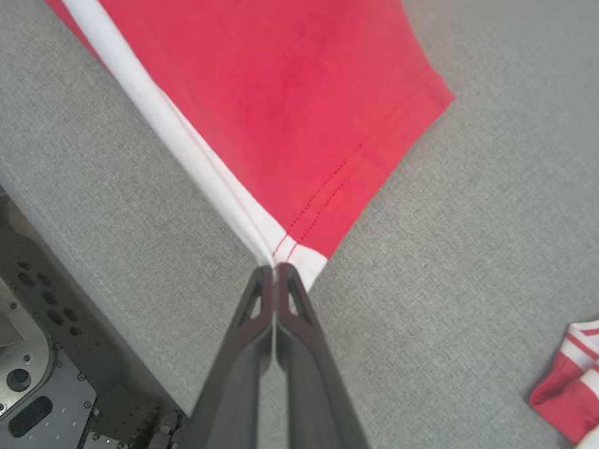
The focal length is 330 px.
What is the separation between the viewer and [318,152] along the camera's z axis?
0.508ft

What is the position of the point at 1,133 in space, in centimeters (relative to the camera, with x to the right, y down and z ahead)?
(-16.1, -4.9, 16.0)

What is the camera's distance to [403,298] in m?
0.168

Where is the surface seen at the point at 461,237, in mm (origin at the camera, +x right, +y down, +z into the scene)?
(81, 7, 174)

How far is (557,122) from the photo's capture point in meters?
0.193

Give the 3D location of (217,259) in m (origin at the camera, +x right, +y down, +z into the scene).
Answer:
(-0.041, 0.018, 0.162)

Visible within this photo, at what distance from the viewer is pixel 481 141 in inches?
7.15

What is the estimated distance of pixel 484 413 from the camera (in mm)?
169

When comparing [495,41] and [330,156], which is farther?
[495,41]

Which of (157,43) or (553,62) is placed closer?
(157,43)

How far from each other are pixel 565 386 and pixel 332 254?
134 millimetres

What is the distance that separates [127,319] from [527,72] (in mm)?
257

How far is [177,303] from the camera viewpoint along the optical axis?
0.160 metres

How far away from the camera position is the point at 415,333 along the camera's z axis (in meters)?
0.168

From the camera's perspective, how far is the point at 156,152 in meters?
0.163

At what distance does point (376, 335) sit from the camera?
166 millimetres

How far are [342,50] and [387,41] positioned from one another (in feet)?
0.080

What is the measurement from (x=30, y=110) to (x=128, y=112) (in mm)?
56

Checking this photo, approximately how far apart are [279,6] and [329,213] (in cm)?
11.1

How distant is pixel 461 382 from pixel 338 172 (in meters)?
0.119
